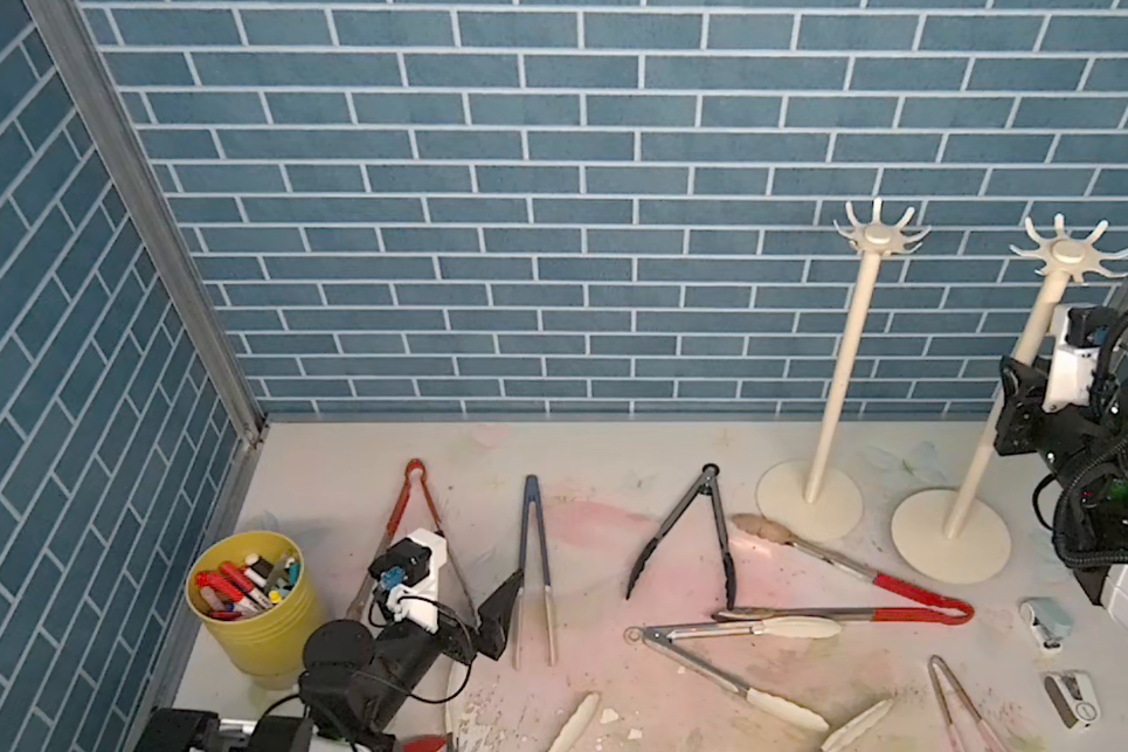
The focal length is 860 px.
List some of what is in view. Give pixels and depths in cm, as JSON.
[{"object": "black tipped steel tongs", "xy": [706, 482], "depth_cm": 115.5}, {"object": "steel tongs cream tips", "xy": [782, 709], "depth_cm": 92.4}]
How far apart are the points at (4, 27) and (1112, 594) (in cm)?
107.7
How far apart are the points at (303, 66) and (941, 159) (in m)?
0.698
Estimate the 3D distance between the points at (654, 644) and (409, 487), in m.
0.398
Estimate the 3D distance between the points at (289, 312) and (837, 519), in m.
0.767
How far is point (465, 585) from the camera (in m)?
1.049
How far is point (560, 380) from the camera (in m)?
1.224
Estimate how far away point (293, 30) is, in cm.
86.2
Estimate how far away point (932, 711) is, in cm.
94.8
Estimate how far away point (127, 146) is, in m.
0.931
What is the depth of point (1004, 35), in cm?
86.8
